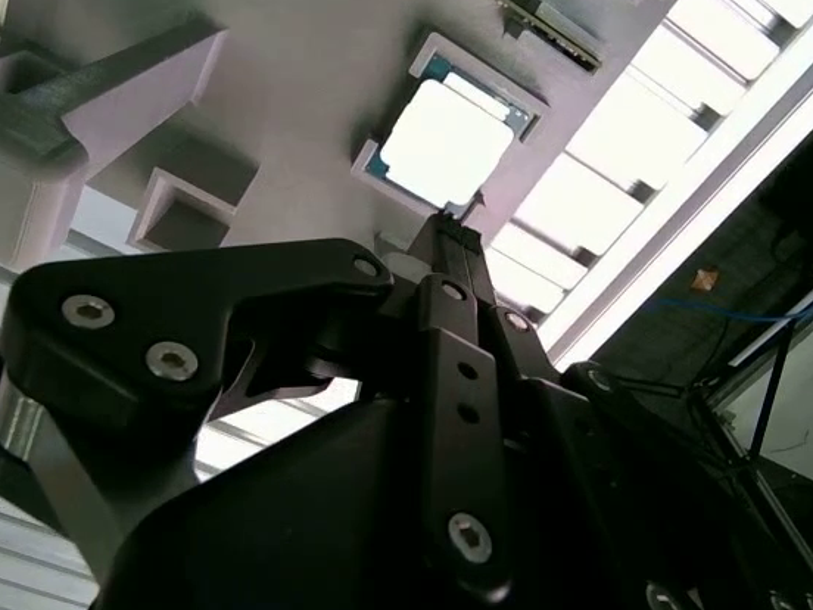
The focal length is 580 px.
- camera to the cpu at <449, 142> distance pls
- The camera is 229 mm from the cpu at <449, 142>.
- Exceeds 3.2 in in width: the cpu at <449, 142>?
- no
